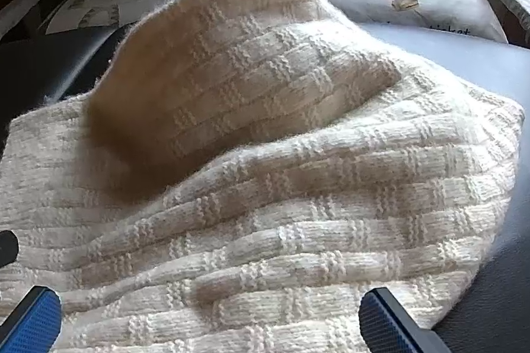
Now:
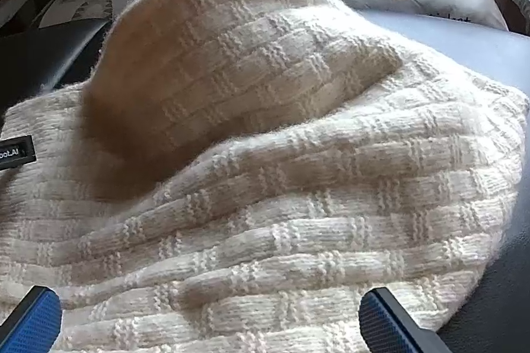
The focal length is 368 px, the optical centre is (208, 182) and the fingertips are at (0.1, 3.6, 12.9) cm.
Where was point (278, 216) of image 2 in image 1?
[284, 219]
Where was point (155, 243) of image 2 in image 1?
[165, 244]
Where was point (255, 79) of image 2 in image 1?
[262, 91]
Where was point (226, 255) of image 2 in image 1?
[235, 255]
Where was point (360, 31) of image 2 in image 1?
[362, 45]
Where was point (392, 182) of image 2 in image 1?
[390, 187]
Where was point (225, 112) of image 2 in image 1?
[233, 121]
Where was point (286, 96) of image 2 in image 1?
[291, 106]
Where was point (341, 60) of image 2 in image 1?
[343, 73]
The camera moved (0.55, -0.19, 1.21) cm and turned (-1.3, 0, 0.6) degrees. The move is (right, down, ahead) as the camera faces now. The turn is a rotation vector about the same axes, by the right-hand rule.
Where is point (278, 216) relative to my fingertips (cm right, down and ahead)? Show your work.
In image 1: (284, 219)
Lens distortion: small
With the camera's turn undone = (284, 219) rotated by (1.3, 0, -0.6) degrees = (284, 210)
Shift in x = 284 - 278 = 6 px, too small to triangulate
Depth ≈ 16.3 cm
Right of the camera = (x - centre x) × depth / focal length = (278 - 208) × 16.3 / 368 = 3.1 cm
Down from the camera = (y - centre y) × depth / focal length = (216 - 182) × 16.3 / 368 = 1.5 cm
From the fingertips = (right, down, depth) - fingertips = (3.1, 1.5, 16.3) - (0.1, 3.6, 12.9) = (3.0, -2.1, 3.4) cm
Would the fingertips close on that exact spot? no
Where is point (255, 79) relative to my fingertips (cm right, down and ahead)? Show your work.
In image 1: (262, 91)
Lens distortion: small
With the camera's turn undone = (262, 91) rotated by (1.3, 0, -0.6) degrees = (261, 82)
Shift in x = 261 - 255 = 6 px, too small to triangulate
Depth ≈ 19.5 cm
Right of the camera ≈ 2.6 cm
Down from the camera ≈ -5.7 cm
From the fingertips = (right, down, depth) - fingertips = (2.6, -5.7, 19.5) - (0.1, 3.6, 12.9) = (2.5, -9.3, 6.6) cm
Would the fingertips close on that exact spot? no
